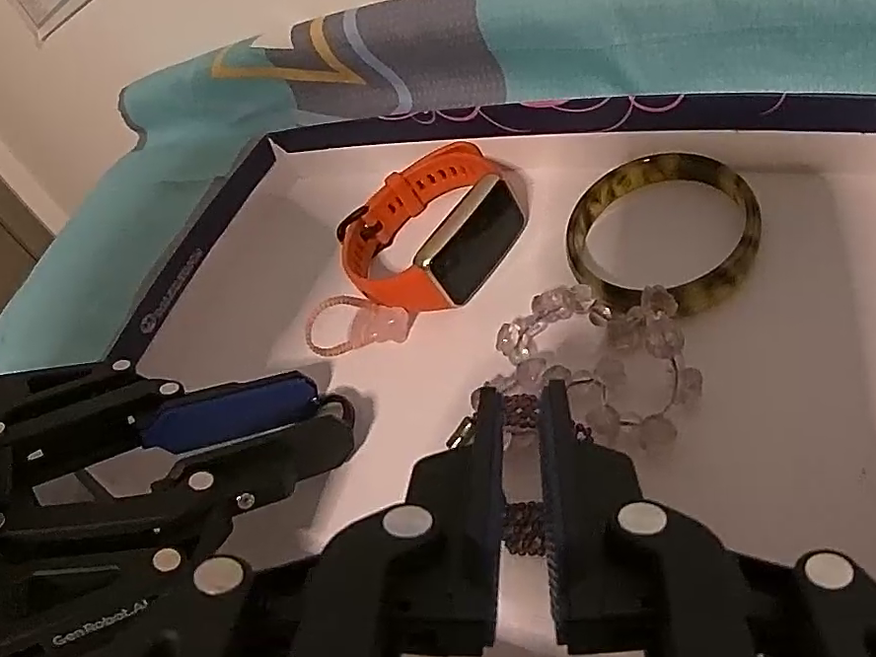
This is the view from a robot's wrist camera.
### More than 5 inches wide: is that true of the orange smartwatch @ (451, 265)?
No.

